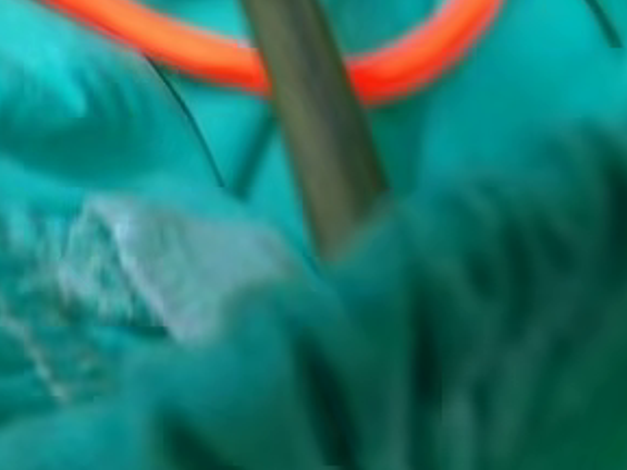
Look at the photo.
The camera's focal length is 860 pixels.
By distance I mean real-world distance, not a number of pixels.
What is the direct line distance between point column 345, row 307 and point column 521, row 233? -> ~1.8 centimetres
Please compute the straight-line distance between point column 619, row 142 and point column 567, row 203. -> ~0.7 centimetres
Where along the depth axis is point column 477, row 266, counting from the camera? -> ~7.5 centimetres
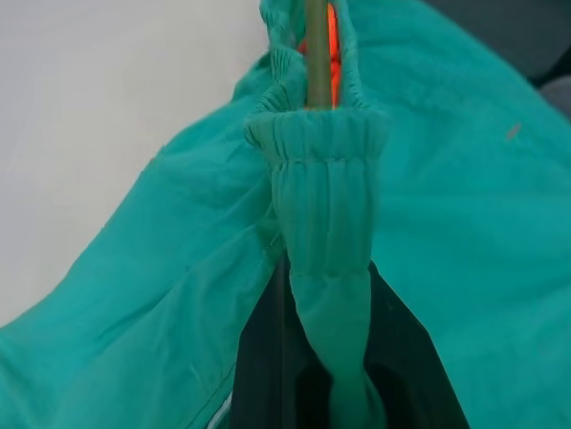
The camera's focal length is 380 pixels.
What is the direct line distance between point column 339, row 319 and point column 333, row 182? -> ~2.2 centimetres
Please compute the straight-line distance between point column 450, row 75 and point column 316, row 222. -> ~17.5 centimetres
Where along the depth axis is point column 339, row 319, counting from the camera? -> ~5.9 centimetres
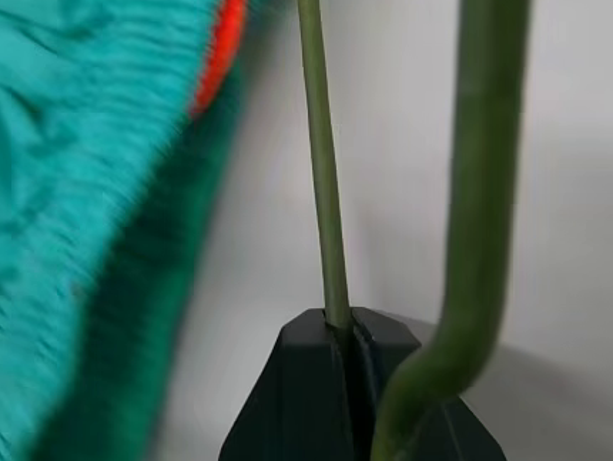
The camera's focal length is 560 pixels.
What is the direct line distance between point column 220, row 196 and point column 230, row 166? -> ~0.6 centimetres
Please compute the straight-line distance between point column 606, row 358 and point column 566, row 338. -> ~0.7 centimetres
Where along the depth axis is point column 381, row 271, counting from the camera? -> ~9.7 centimetres
